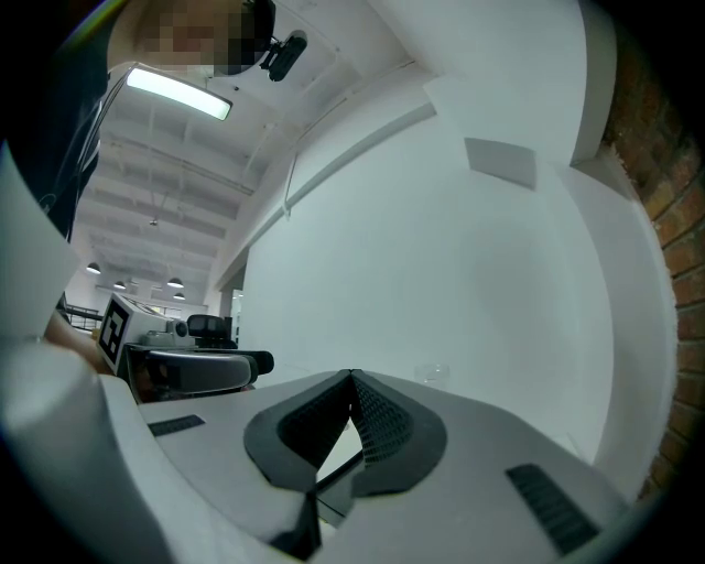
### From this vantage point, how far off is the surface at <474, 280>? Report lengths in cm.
42.3 centimetres.

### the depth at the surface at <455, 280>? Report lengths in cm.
45.9 centimetres.

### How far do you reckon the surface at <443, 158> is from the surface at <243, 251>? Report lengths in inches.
97.2 inches.

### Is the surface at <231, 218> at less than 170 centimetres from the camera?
No.

